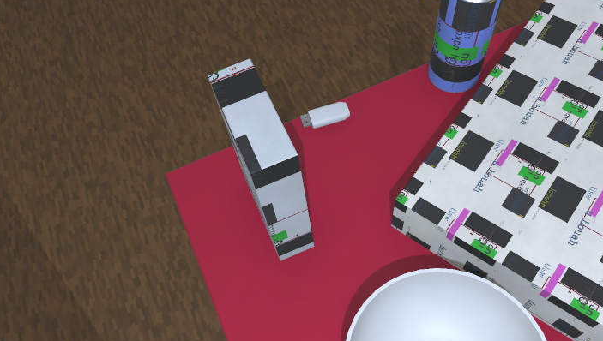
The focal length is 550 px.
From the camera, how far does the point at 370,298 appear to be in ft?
1.403

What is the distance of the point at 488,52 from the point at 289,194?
32.5 cm

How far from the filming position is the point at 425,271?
435 millimetres

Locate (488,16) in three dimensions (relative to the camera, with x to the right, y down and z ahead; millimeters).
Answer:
(164, -135, 487)

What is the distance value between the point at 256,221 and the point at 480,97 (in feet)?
0.783

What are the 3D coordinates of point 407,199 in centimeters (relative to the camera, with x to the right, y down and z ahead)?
(8.9, 2.4, 46.5)

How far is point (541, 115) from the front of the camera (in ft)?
1.619

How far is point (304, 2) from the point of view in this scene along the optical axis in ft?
5.835

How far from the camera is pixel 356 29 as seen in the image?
1.704 meters

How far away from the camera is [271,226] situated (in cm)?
44.1

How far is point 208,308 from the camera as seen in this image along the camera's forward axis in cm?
131.5

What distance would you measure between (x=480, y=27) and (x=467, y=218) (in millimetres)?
175

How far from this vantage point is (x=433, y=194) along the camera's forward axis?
0.465 m

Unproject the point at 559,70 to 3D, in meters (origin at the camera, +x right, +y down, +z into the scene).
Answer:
(0.238, -0.092, 0.515)

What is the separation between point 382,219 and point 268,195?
0.162 metres

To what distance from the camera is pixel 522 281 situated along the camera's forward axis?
0.432 meters
